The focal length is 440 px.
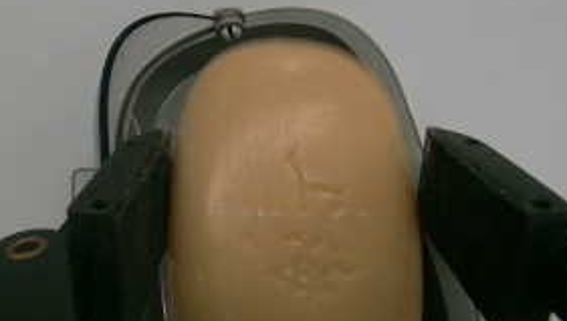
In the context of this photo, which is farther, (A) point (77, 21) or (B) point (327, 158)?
(A) point (77, 21)

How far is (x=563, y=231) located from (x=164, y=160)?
7.0cm

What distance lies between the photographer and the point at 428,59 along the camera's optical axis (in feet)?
0.63

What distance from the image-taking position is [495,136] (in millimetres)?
181

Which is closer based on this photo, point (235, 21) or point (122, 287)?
point (122, 287)

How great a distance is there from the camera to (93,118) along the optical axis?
166 mm

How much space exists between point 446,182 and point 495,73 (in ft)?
0.41

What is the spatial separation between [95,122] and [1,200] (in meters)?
0.04

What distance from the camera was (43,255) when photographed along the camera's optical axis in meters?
0.06

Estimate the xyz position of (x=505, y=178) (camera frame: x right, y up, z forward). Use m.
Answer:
(0.038, -0.003, 0.079)

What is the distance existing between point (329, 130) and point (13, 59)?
0.500 feet

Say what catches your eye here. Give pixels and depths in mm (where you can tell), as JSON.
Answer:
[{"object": "small screw", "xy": [227, 21], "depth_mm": 123}, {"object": "shallow silvery dish", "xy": [372, 49]}]

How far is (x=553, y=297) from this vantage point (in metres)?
0.07

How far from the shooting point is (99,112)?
157 mm

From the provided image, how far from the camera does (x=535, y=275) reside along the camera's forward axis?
7.3 centimetres

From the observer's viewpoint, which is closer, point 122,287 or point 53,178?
point 122,287

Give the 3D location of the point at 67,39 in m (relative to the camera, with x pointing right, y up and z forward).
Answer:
(-0.093, 0.052, 0.178)

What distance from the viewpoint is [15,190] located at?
0.15 meters
